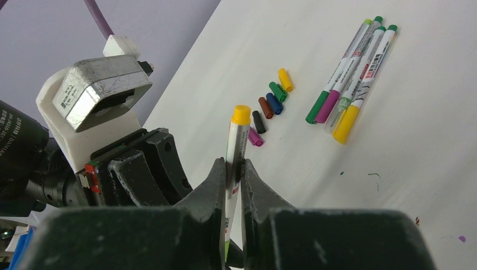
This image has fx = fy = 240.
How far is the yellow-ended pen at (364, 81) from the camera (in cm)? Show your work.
Real span ≈ 14.1 cm
Edges: (337, 141), (391, 24)
Span in the image = √((391 - 337)² + (141 - 24)²) = 129 px
Distance = focal length · real span / span in the image = 240 · 14.1 / 129 = 26.2 cm
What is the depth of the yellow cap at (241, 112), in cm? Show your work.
Real span ≈ 1.1 cm
Edges: (241, 105), (241, 125)
Span in the image = 125 - 105 = 20 px
Distance = focal length · real span / span in the image = 240 · 1.1 / 20 = 13.2 cm
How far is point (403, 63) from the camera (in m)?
0.246
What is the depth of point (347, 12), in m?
0.327
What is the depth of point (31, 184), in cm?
19.6
